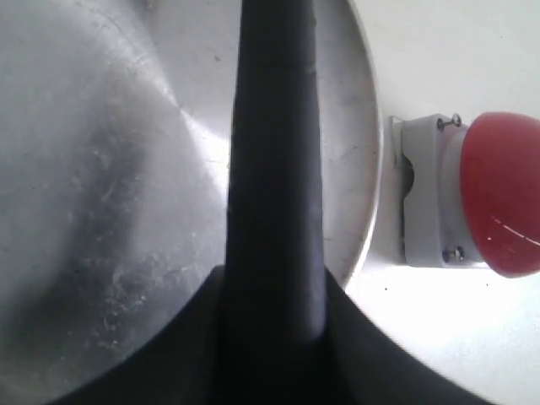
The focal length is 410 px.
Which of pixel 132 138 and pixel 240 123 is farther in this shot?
pixel 132 138

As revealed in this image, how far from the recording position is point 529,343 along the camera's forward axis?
341 millimetres

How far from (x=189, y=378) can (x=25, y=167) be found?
0.271 feet

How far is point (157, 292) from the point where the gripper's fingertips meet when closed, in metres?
0.042

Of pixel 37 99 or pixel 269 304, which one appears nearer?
pixel 269 304

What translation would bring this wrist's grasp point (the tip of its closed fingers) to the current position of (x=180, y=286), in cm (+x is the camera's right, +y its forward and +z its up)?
(-3.2, 2.3, -0.3)

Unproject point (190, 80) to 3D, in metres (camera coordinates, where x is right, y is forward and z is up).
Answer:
(-0.029, 0.153, 0.038)

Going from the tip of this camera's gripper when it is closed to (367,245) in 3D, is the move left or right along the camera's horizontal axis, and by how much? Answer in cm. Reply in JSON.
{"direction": "right", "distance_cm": 4.3}

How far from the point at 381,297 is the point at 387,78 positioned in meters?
0.123

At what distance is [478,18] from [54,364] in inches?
14.00

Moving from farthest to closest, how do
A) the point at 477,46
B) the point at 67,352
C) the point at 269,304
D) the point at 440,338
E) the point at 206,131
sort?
the point at 477,46
the point at 440,338
the point at 206,131
the point at 67,352
the point at 269,304

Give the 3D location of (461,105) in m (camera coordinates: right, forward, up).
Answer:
(0.138, 0.298, 0.056)

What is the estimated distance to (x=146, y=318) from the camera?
132 mm

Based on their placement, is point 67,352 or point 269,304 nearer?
point 269,304

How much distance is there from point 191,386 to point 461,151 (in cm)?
19.3

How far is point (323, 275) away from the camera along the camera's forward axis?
0.088 metres

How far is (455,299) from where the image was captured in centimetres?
27.0

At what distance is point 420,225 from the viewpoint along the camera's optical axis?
22.6cm

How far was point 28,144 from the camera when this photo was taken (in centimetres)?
11.7

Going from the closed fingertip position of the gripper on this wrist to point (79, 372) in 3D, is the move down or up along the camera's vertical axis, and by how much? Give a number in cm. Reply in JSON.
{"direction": "down", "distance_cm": 2.1}

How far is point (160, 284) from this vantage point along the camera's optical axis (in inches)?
5.43

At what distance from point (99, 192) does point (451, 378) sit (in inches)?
9.51

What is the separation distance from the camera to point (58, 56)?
0.407 ft

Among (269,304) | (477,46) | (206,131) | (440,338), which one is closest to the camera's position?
(269,304)

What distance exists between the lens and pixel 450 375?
25.8 cm

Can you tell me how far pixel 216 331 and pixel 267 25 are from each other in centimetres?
7.0

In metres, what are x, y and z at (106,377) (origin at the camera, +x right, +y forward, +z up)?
(-0.025, 0.065, -0.030)
